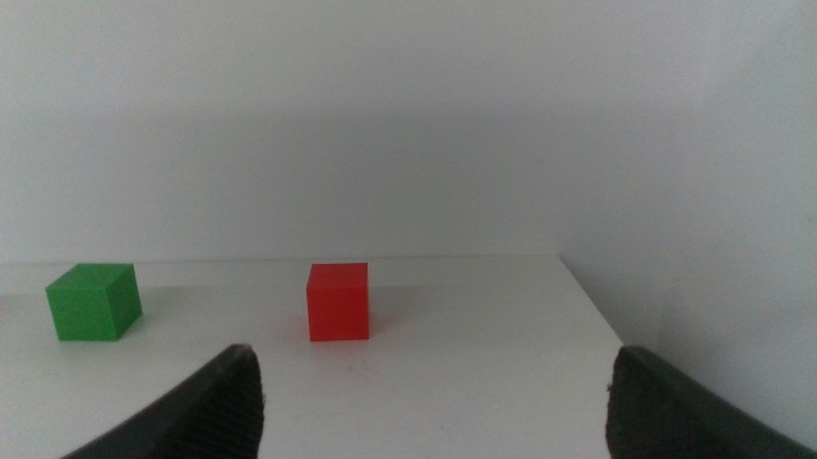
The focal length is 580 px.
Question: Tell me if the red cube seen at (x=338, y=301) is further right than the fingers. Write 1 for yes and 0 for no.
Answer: 0

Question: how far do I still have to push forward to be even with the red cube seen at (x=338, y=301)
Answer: Approximately 13.1 in

